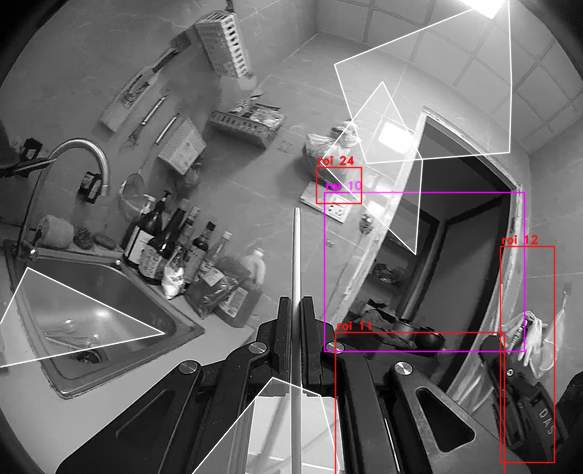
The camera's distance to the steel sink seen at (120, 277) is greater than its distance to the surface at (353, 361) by 0.41 m.
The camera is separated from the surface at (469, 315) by 0.98 m.
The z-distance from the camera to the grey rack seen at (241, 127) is 0.71 m.
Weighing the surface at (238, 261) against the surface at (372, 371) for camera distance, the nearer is the surface at (372, 371).
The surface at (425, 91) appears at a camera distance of 0.83 m.
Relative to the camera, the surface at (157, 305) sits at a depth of 0.47 m.
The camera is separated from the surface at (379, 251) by 2.06 m.
